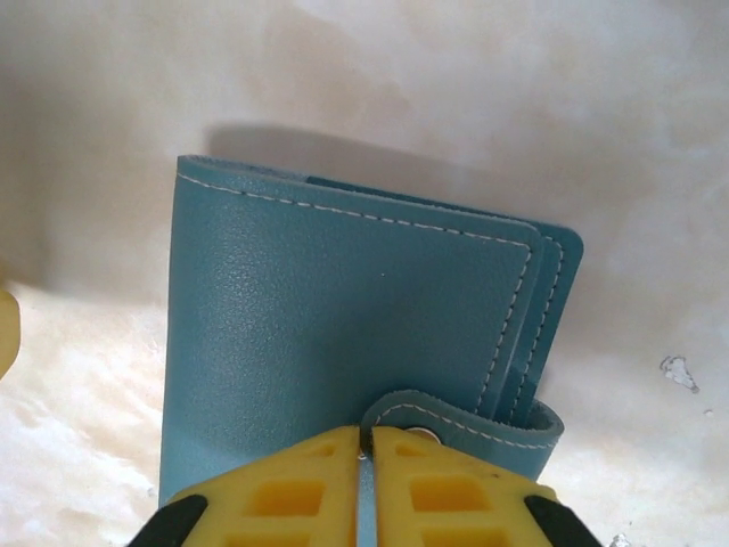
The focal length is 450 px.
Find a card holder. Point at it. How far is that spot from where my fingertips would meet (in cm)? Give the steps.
Where the fingertips would meet: pixel (367, 447), depth ≈ 9.3 cm
Card holder: pixel (330, 301), depth ≈ 8.3 cm
Ahead = object depth - fingertip depth = 8.3 - 9.3 = -1.0 cm
Right of the fingertips ≈ -0.7 cm
Down from the fingertips ≈ -3.1 cm
Distance = sqrt(ahead^2 + right^2 + down^2) = sqrt((-1.0)^2 + (-0.7)^2 + (-3.1)^2) = 3.3 cm
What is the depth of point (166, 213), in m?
0.10
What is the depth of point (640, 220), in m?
0.09
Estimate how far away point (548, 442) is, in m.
0.09
